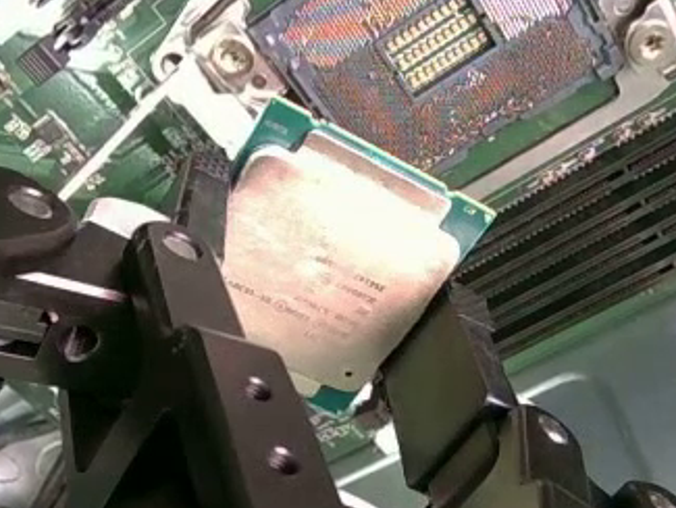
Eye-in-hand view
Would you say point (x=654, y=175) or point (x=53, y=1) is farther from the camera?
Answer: point (x=654, y=175)
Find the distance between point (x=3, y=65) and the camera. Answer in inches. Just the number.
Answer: 6.8
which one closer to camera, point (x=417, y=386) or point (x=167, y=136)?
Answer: point (x=417, y=386)
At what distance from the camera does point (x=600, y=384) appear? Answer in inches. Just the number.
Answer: 8.2
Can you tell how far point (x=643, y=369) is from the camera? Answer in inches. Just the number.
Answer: 8.0
